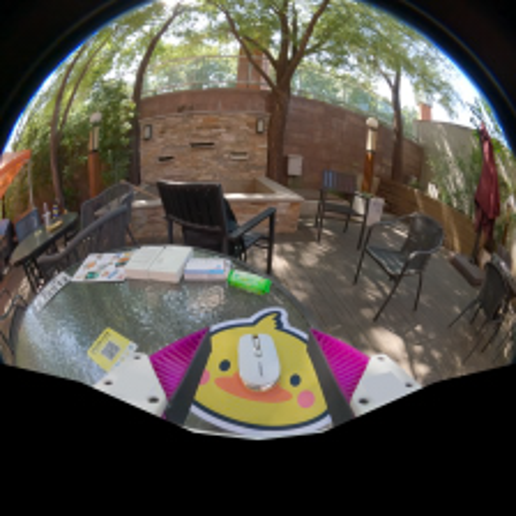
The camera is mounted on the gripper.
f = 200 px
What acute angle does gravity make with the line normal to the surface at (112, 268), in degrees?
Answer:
About 1°
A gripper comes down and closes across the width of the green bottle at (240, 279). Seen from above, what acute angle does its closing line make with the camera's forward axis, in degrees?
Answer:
About 20°
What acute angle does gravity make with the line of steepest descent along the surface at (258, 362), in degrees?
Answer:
About 84°
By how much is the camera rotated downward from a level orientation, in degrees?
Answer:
About 31°
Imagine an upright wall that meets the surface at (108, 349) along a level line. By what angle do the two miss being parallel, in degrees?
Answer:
About 90°
